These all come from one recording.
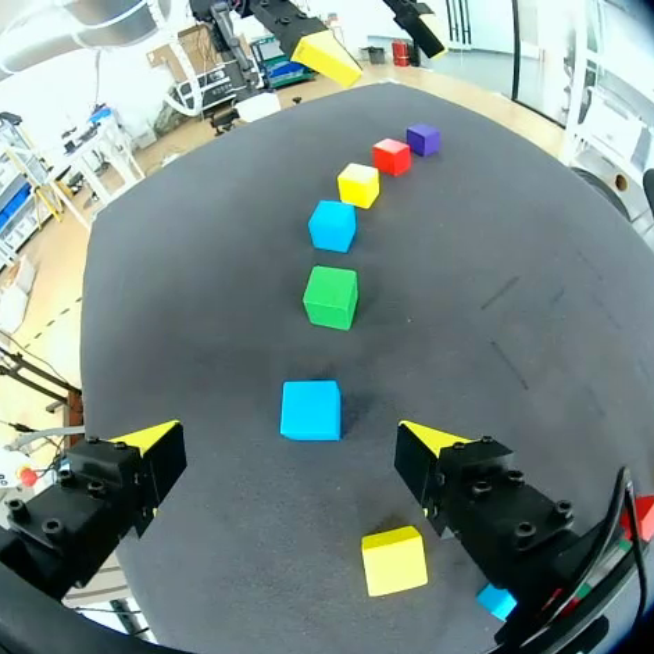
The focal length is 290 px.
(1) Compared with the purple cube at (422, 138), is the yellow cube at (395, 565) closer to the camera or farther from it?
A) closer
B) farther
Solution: A) closer
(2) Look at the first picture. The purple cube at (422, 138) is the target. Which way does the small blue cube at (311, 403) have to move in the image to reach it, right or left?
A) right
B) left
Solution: A) right
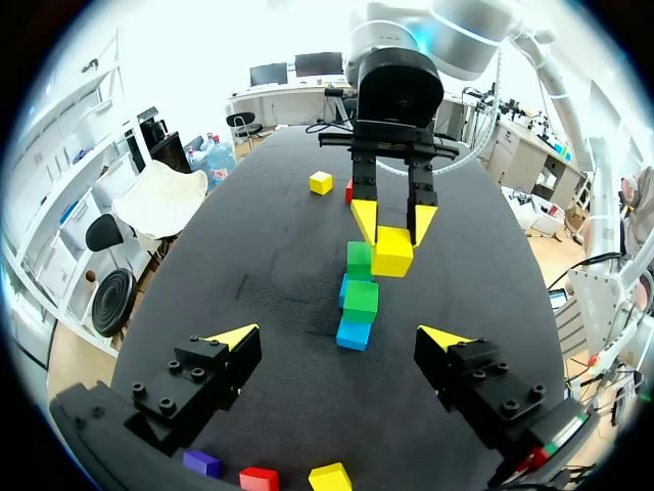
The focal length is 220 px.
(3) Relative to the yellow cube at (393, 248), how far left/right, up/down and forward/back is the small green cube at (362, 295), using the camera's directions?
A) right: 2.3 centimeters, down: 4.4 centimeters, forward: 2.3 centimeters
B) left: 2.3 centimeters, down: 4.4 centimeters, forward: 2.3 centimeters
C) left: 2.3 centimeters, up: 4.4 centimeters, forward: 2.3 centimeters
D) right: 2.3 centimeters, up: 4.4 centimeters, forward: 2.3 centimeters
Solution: B) left: 2.3 centimeters, down: 4.4 centimeters, forward: 2.3 centimeters
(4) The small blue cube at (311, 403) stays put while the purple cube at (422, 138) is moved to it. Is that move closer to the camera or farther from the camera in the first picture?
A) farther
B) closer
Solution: B) closer
